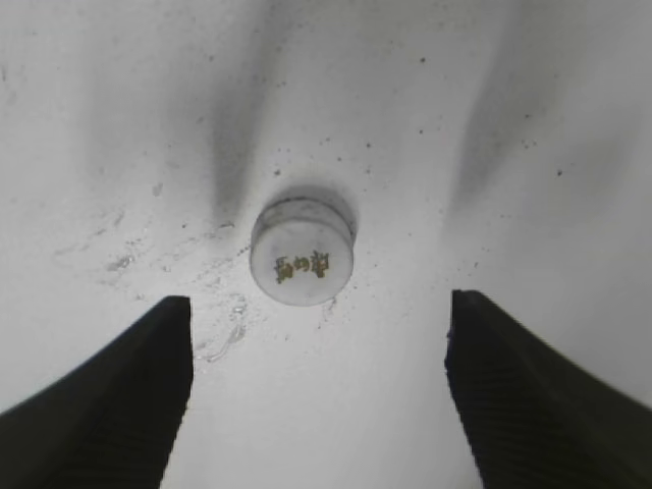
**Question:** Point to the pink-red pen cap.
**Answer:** No pink-red pen cap in view, so I can't say.

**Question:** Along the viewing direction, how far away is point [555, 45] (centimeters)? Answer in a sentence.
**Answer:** The z-distance from the camera to point [555, 45] is 12.0 cm.

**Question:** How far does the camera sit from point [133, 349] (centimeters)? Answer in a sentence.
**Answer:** Point [133, 349] sits 9.1 cm from the camera.

